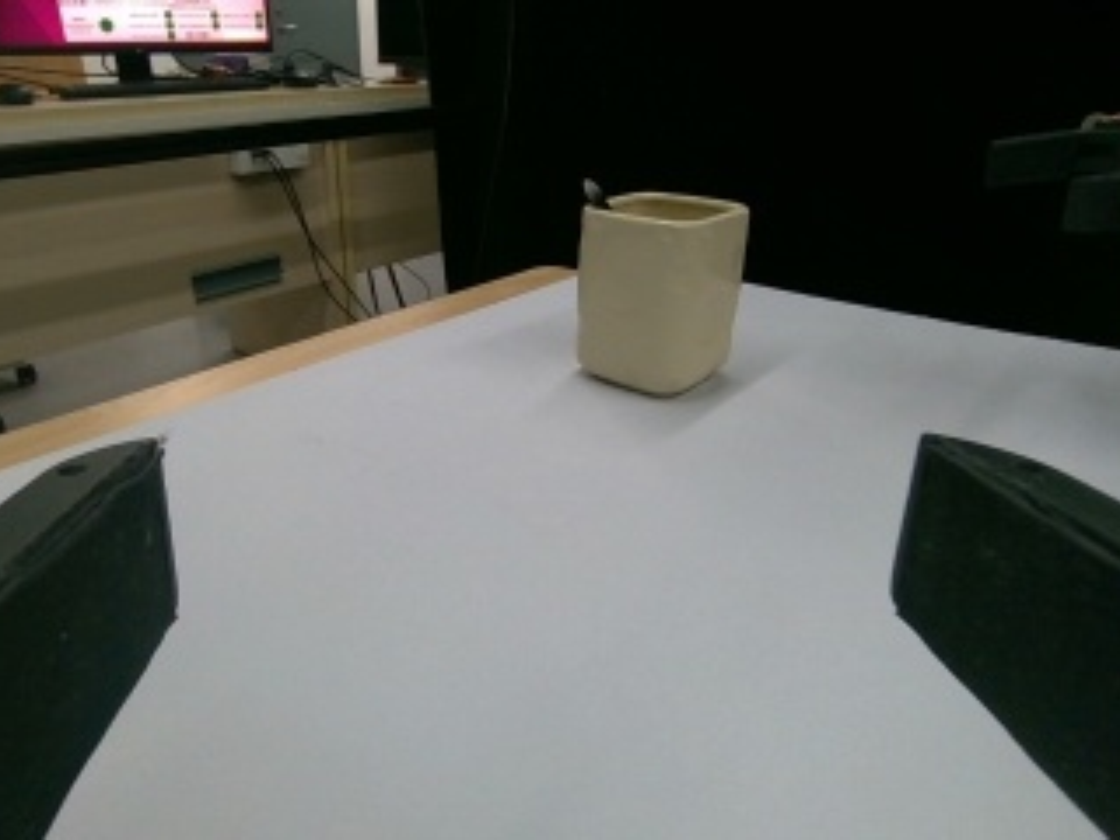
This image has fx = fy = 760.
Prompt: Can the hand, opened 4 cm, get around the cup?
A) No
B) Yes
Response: A)

